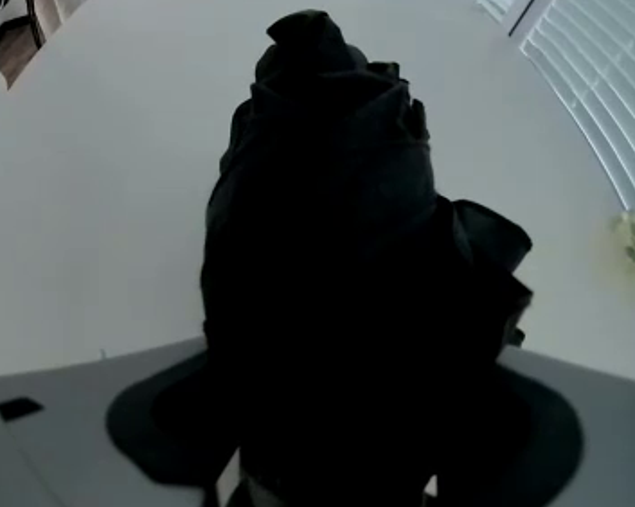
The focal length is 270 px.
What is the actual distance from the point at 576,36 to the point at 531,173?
266mm

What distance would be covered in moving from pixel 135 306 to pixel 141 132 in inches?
4.06

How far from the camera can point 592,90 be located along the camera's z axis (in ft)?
0.635

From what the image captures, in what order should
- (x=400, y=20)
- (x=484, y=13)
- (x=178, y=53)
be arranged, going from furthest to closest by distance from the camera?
1. (x=484, y=13)
2. (x=400, y=20)
3. (x=178, y=53)

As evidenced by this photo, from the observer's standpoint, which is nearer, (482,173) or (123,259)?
(123,259)

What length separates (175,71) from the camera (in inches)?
6.40

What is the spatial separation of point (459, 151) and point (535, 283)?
107 mm

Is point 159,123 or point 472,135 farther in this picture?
point 472,135

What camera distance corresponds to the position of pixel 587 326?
14.1cm

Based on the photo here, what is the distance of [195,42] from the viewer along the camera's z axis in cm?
17.5

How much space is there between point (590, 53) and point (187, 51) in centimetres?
45.9

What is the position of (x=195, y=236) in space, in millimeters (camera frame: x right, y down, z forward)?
(-60, -7, 131)

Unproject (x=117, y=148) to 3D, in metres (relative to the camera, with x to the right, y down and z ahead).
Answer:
(-0.122, -0.057, 0.140)

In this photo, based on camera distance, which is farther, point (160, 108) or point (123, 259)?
point (160, 108)

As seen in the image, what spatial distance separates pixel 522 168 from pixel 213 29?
29.2 cm

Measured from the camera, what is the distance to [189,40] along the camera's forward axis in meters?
0.175

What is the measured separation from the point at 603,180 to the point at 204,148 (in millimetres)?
381

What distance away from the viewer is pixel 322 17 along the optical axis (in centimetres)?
8.4

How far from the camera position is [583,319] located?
14.2 cm

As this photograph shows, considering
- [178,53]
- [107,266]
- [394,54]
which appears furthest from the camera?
[394,54]

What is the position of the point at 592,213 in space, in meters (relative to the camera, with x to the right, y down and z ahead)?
(0.252, -0.026, 0.175)

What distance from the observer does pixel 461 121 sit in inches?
7.18

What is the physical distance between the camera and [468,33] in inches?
9.52
